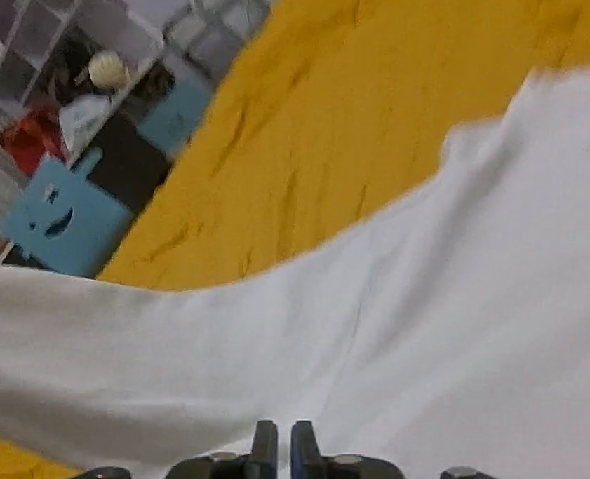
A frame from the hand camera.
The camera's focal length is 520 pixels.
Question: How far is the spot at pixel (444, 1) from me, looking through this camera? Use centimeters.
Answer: 62.1 cm

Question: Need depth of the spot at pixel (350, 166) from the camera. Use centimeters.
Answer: 47.0 cm

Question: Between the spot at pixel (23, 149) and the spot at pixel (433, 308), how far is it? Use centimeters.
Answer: 261.1 cm

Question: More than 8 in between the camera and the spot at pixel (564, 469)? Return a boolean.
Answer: false

